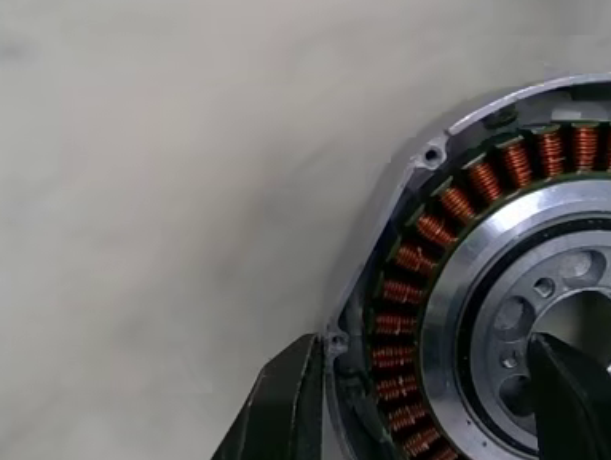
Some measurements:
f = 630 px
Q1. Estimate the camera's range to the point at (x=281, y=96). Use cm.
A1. 10.4 centimetres

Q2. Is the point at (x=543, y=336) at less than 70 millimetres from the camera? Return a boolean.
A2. false

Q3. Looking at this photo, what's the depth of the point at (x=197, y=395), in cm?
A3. 10.9 centimetres

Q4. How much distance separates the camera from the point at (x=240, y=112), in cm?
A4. 10.4 centimetres

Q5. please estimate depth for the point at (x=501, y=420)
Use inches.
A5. 3.9 inches

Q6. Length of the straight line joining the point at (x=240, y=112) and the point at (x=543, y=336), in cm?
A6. 5.8 centimetres

